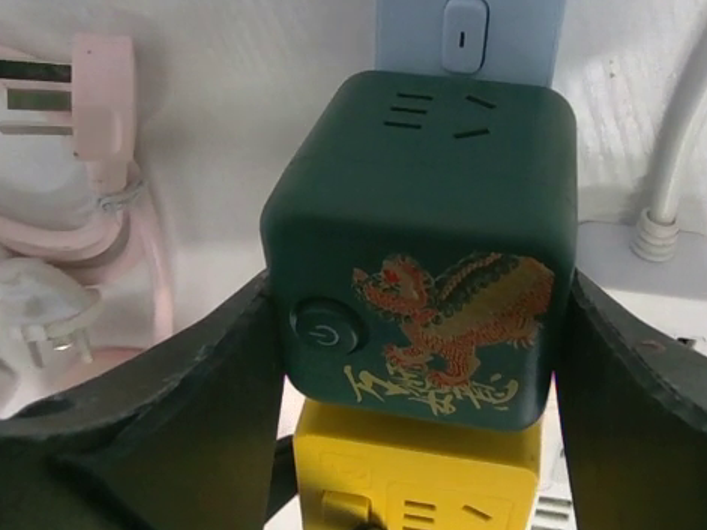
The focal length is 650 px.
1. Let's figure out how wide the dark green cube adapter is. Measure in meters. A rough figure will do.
Roughly 0.05 m.
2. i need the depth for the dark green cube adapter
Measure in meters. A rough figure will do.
About 0.11 m from the camera.
